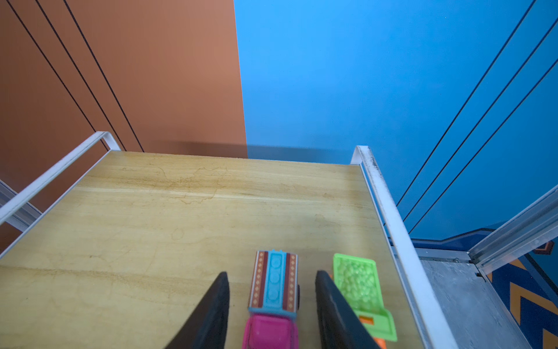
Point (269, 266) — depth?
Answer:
Roughly 11.0 centimeters.
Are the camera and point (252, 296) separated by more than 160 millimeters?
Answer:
No
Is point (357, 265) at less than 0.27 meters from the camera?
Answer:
Yes
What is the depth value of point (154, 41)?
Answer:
Depth: 25.3 centimeters.
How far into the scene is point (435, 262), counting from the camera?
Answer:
I'd estimate 47.8 centimeters.
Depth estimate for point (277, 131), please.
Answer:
It's 32.9 centimeters away.
